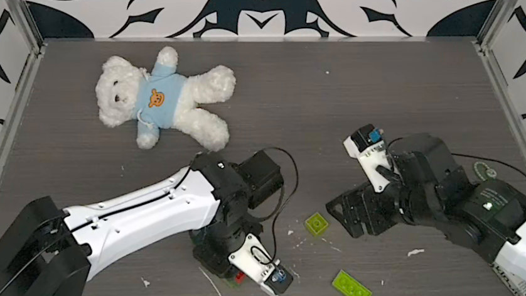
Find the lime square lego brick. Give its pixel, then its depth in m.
(316, 224), 0.902 m
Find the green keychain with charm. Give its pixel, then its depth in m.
(483, 171), 0.998 m
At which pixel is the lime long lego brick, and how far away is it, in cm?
(349, 286), 84.2 cm
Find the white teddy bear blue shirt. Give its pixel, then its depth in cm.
(154, 99), 101.0 cm
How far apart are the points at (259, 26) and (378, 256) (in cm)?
63.2
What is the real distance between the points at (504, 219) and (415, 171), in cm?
10.9
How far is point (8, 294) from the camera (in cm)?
44.9
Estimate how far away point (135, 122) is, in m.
1.030
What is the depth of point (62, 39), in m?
1.263
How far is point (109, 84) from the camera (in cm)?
101.9
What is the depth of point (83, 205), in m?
0.488
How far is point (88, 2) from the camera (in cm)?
118.0
